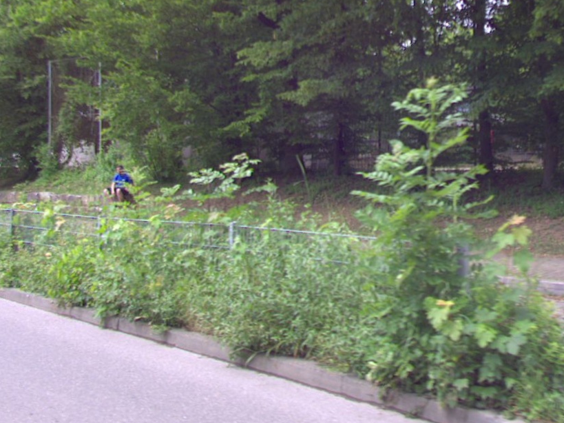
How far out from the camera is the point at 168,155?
21240 mm

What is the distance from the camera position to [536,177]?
14403 millimetres

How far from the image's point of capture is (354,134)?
1832 cm

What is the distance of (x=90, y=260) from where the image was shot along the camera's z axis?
7484 millimetres

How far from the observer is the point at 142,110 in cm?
1754

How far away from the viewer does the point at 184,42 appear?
18.2 m

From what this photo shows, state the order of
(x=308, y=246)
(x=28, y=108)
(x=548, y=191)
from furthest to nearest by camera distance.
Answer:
(x=28, y=108) → (x=548, y=191) → (x=308, y=246)

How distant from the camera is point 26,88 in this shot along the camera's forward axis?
1028 inches

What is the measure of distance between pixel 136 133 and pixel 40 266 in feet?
43.1

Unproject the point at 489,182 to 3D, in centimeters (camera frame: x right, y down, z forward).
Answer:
(468, -63, 1497)

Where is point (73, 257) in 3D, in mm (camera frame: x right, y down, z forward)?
(-2196, 462, 7795)

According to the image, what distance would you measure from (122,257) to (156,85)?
9.42m

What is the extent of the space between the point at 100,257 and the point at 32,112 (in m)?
22.4

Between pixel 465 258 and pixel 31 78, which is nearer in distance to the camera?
pixel 465 258

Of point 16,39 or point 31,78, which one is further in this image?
point 31,78

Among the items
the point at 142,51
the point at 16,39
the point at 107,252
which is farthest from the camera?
the point at 16,39

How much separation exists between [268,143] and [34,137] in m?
12.7

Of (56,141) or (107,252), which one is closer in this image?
(107,252)

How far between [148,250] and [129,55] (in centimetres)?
1135

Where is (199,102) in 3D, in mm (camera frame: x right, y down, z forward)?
(-1865, -2467, 16128)

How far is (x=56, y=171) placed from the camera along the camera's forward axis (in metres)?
26.7

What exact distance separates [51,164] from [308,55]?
1427 centimetres

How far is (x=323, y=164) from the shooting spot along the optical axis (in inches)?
842
